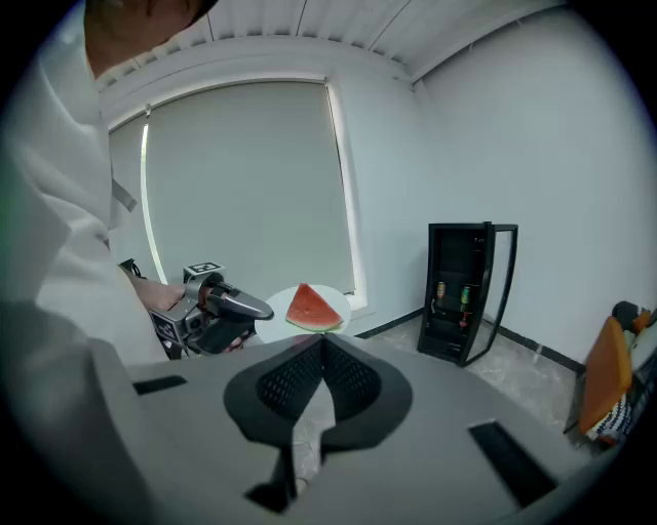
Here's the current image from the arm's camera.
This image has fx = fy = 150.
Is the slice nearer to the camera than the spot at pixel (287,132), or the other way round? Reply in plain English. Of the spot at pixel (287,132) and the slice, nearest the camera position is the slice.
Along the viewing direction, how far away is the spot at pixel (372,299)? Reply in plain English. The depth of the spot at pixel (372,299) is 133.9cm.
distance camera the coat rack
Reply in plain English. I can't see the coat rack here.
